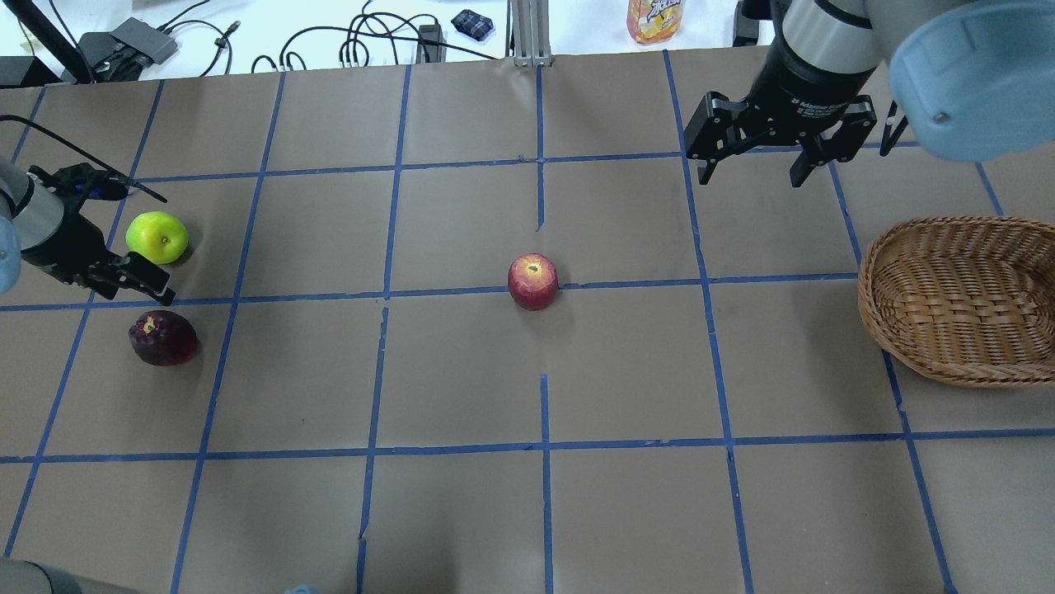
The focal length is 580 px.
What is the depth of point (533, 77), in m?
1.048
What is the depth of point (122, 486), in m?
0.797
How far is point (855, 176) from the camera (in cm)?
93.9
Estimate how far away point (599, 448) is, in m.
0.777
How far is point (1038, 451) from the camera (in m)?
0.746
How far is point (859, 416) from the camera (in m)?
0.777
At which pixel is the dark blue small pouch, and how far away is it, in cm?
(474, 25), 120.3 cm
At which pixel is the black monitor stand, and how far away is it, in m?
(15, 72), 1.176 m
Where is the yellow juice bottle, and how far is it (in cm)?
(649, 22), 113.6 cm
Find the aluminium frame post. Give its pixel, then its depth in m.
(527, 39), 1.008 m
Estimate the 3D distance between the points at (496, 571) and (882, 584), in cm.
46.9
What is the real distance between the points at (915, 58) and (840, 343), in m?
0.638
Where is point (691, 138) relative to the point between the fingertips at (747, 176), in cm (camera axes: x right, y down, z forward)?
-7.4, -1.9, -6.7
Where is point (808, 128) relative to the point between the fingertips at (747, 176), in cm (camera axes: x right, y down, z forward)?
0.1, -1.1, -12.4
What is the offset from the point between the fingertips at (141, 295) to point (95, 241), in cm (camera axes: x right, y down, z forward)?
2.3, -6.3, -11.4
